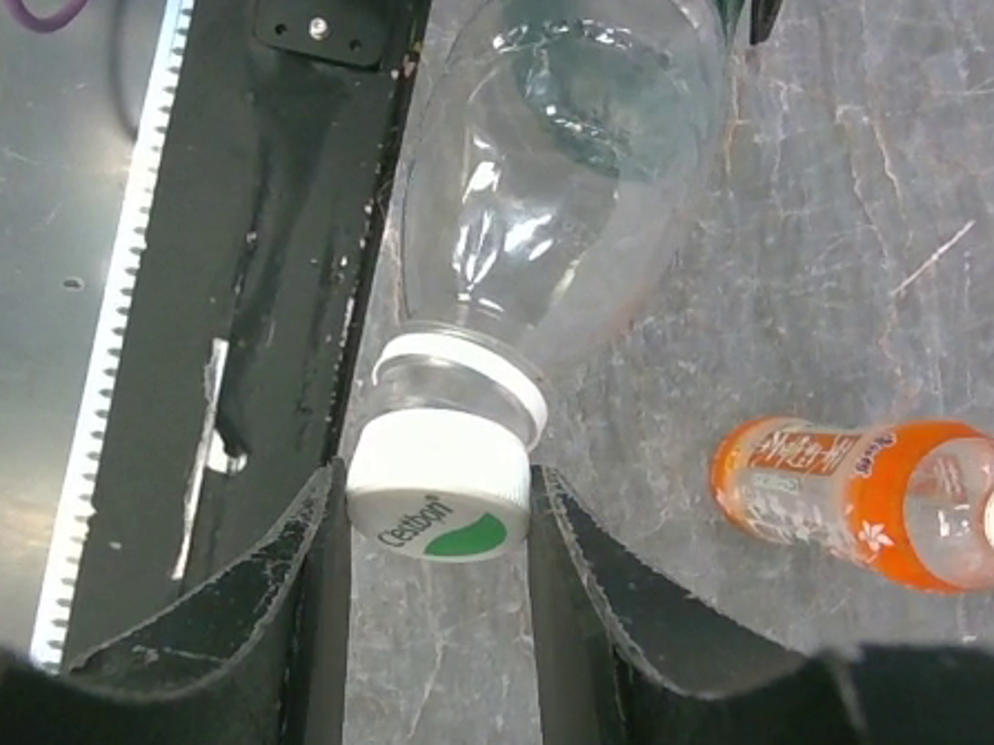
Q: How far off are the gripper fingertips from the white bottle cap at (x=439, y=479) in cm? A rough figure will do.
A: 2 cm.
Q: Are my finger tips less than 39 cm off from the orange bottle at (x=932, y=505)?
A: Yep.
